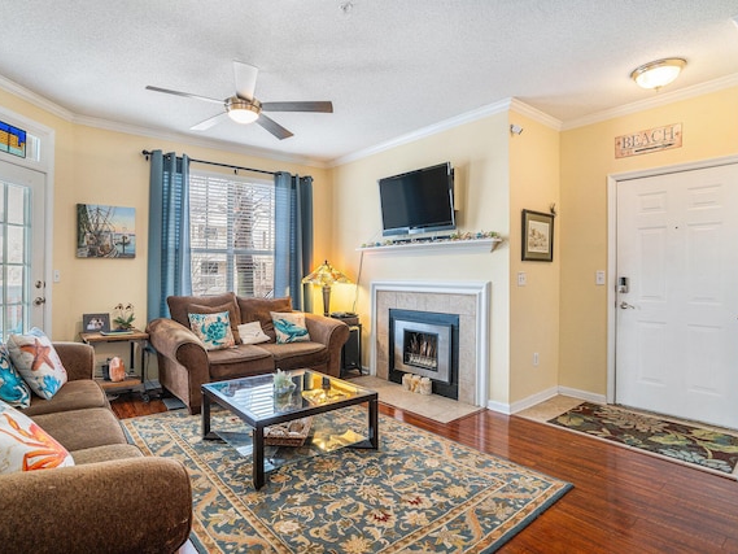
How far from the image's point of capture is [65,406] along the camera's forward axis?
2220 mm

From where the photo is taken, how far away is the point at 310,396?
2.66 meters

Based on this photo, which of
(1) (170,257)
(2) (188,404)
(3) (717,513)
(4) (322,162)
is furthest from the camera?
(4) (322,162)

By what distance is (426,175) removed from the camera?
4.05 m

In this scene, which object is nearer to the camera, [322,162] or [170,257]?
[170,257]

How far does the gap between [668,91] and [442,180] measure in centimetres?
186

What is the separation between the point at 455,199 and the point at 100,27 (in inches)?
117

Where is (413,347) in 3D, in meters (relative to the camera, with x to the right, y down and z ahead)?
(0.46, 0.74, 4.39)

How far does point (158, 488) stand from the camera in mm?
1114

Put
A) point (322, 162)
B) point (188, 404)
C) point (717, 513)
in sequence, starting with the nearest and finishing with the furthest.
point (717, 513), point (188, 404), point (322, 162)

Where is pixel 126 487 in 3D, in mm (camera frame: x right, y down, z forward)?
(-642, 556, 1076)

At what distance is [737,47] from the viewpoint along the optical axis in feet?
8.90

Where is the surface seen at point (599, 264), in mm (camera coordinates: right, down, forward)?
(2093, -118, 3843)

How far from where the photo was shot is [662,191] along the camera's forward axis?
11.6ft

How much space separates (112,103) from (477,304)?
11.9 feet

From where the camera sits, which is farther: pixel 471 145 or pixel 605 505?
pixel 471 145

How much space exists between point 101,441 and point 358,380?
9.72ft

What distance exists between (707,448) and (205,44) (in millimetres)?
4221

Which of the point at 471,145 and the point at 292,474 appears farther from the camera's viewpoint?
the point at 471,145

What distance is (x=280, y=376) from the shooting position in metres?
2.81

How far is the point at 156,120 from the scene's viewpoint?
389 cm

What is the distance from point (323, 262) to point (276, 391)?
2916 millimetres

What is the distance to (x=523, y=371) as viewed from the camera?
12.2 feet
